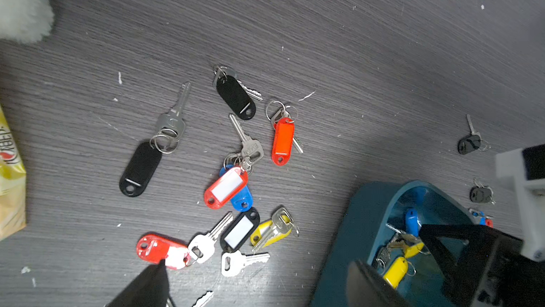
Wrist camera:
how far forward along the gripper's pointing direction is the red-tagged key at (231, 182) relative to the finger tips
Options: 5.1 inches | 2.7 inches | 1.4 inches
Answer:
5.1 inches
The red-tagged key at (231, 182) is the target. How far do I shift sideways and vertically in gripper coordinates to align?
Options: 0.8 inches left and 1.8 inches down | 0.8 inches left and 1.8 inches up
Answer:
0.8 inches left and 1.8 inches down
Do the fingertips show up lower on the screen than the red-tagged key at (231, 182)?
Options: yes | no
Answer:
yes
